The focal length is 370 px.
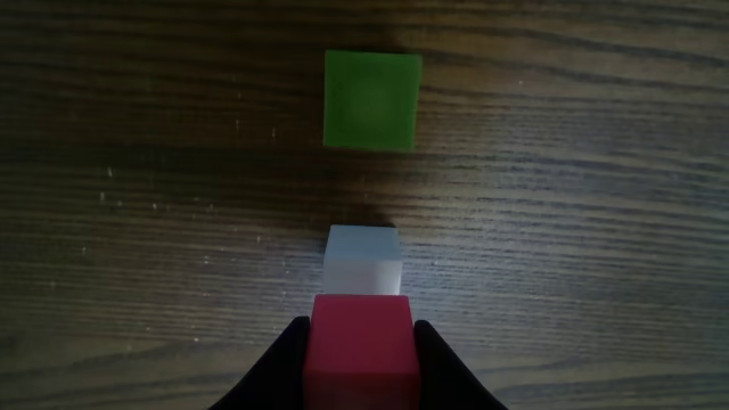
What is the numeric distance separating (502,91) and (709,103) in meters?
0.070

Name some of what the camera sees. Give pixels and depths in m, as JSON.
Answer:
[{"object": "red cube", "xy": [359, 355], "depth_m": 0.081}, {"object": "green cube", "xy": [373, 98], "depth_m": 0.102}, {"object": "pale cube", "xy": [365, 261], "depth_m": 0.119}]

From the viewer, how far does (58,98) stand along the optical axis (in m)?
0.130

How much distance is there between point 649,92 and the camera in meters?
0.124

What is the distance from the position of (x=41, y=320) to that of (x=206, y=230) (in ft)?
0.306

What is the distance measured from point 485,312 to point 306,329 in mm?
96

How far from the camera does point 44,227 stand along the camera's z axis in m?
0.147

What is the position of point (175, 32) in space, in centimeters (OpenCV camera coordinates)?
(-6.0, -5.7, 12.1)

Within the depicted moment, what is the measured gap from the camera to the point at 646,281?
0.150 metres

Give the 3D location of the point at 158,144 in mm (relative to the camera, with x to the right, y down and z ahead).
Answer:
(-72, -23, 134)

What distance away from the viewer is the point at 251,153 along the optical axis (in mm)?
135

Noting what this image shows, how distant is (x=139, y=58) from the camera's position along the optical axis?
0.408ft

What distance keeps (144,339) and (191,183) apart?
0.268 feet

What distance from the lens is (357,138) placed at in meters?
0.106

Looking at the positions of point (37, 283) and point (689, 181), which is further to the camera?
point (37, 283)

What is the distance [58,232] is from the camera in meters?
0.148

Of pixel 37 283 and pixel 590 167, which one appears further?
pixel 37 283

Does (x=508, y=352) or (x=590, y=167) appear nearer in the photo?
(x=590, y=167)
